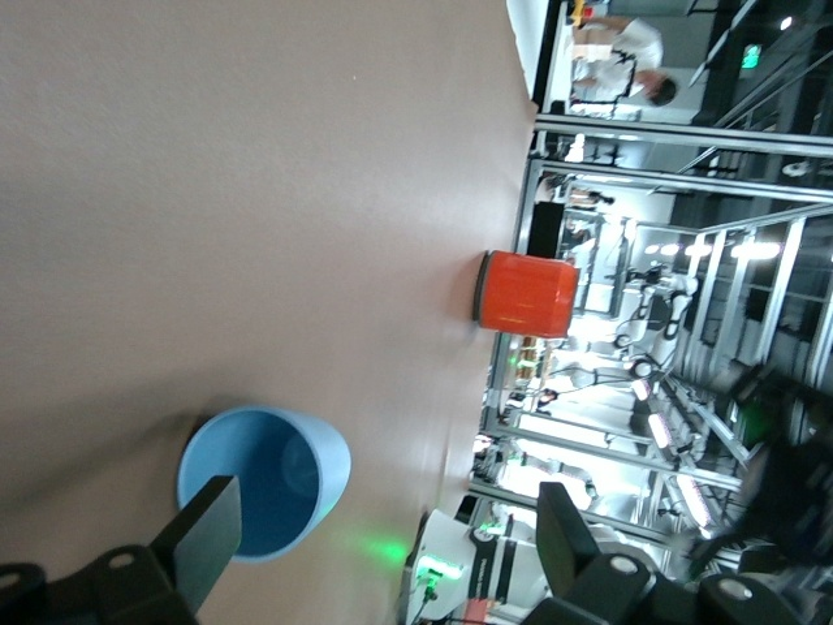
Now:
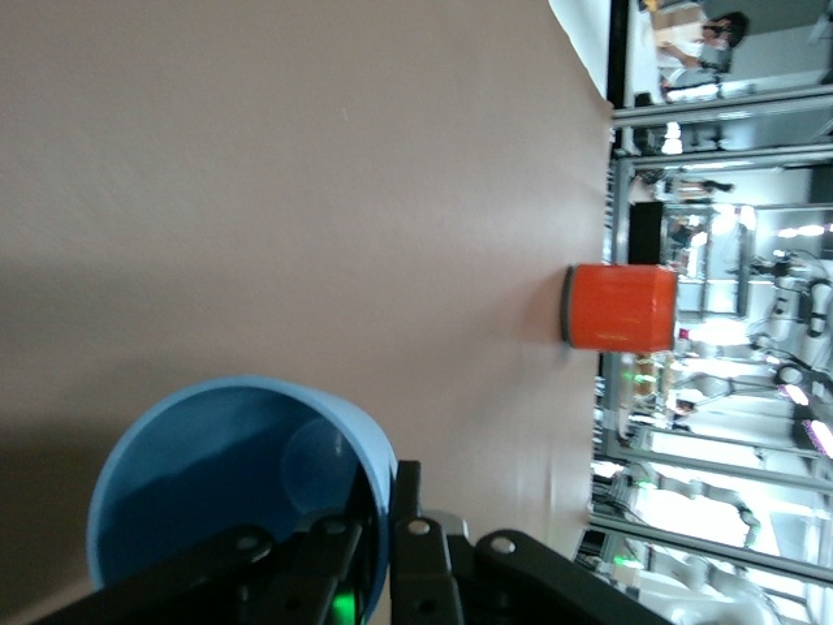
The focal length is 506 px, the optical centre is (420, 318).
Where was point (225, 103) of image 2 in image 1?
[271, 50]
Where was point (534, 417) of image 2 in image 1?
[444, 387]
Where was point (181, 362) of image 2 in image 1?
[209, 292]
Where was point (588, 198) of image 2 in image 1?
[508, 191]
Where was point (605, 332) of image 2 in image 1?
[512, 316]
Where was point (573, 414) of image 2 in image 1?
[471, 390]
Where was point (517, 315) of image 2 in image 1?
[445, 291]
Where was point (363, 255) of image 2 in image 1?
[348, 215]
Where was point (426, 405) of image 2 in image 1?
[373, 363]
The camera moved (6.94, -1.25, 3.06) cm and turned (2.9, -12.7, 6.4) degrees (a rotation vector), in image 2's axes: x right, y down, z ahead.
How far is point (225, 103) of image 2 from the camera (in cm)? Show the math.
Match in image 1: (271, 50)
Lens distortion: small
Without the rotation = (271, 50) rotated by (-2.9, 12.7, -6.4) degrees = (364, 104)
Parallax in x = 364 - 225 = 139 px
Pixels from centre = 364 - 420 = -56 px
Depth = (focal length * move right - pixels from centre * move ahead) / parallax = (506 * 6.94 - (-56) * 3.06) / 139 = (3511.64 - (-171.36)) / 139 = 3683 / 139 = 26.5 cm
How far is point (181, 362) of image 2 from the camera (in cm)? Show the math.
Match in image 1: (209, 292)
Lens distortion: small
Without the rotation = (209, 292) rotated by (-2.9, 12.7, -6.4) degrees = (331, 335)
Parallax in x = 331 - 181 = 150 px
Pixels from centre = 331 - 420 = -89 px
Depth = (focal length * move right - pixels from centre * move ahead) / parallax = (506 * 6.94 - (-89) * 3.06) / 150 = (3511.64 - (-272.34)) / 150 = 3783.98 / 150 = 25.2 cm
